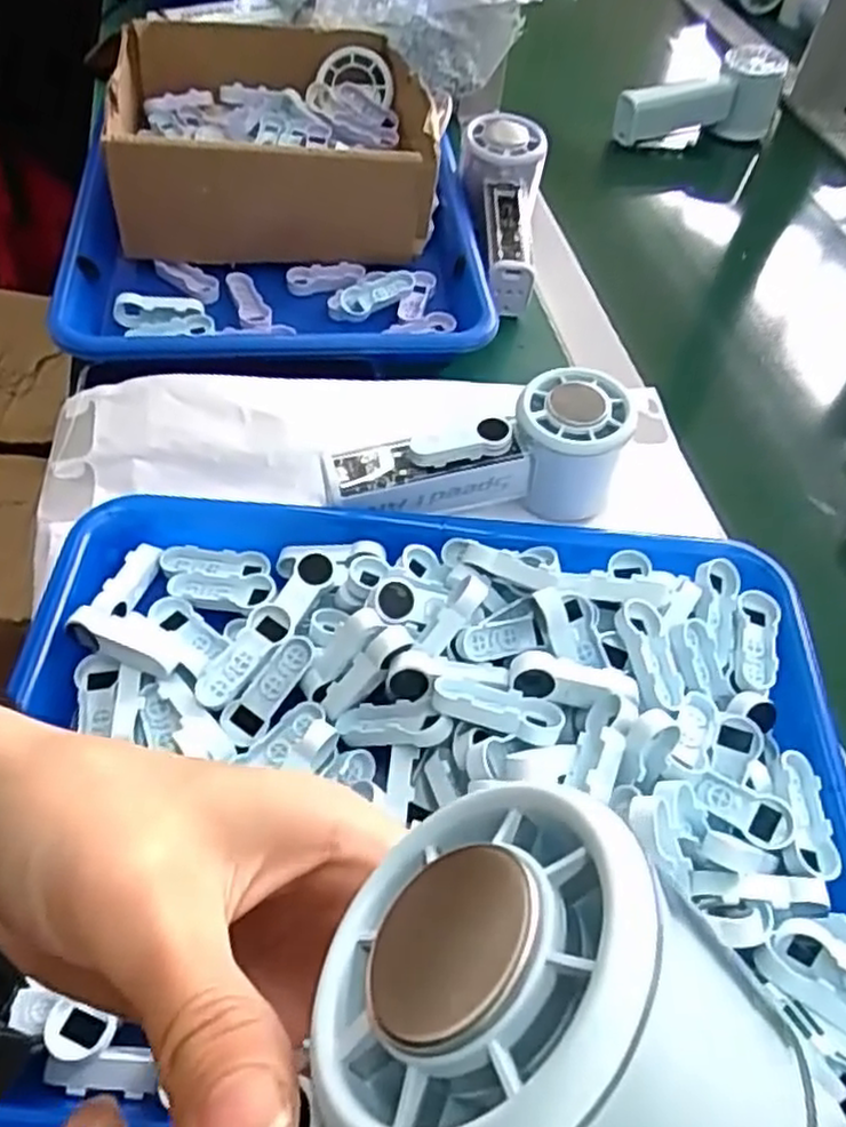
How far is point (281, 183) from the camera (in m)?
0.511
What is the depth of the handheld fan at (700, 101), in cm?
70.0
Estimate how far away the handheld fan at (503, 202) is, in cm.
54.2
